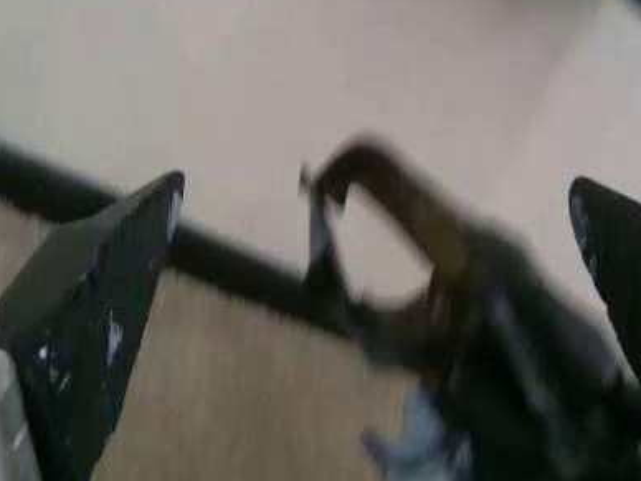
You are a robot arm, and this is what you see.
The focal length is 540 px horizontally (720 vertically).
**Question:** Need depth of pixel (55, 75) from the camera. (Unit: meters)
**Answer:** Roughly 0.466 meters.

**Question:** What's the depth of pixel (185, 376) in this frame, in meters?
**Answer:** Roughly 0.530 meters.

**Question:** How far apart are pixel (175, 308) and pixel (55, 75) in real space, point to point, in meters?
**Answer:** Roughly 0.206 meters.

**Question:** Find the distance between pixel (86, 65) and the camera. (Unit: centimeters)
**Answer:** Roughly 46.5 centimeters.

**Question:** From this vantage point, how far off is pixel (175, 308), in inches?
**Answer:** Roughly 22.2 inches.

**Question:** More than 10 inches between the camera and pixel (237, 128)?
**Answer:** Yep.

